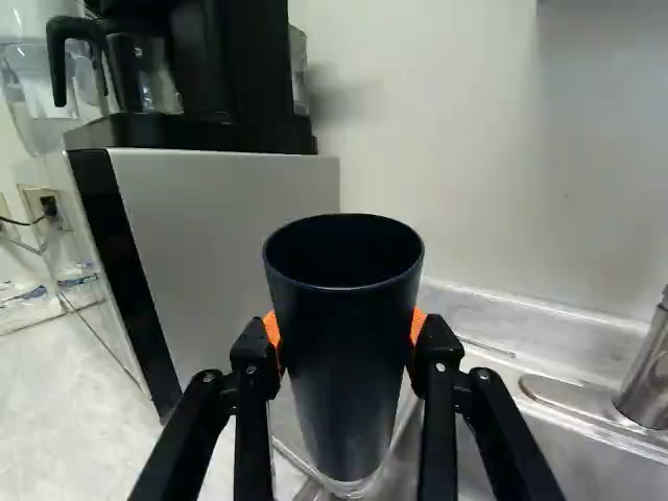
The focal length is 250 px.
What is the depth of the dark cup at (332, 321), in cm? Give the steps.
Real size ≈ 16.1 cm
Edge pixels: (312, 458), (349, 214)
Apparent size = √((349 − 312)² + (458 − 214)²) = 247 px
Depth = focal length × real size ÷ apparent size = 250 × 16.1 ÷ 247 = 16.3 cm
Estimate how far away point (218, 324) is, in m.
0.320
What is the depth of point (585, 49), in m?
0.302
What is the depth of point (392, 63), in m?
0.428
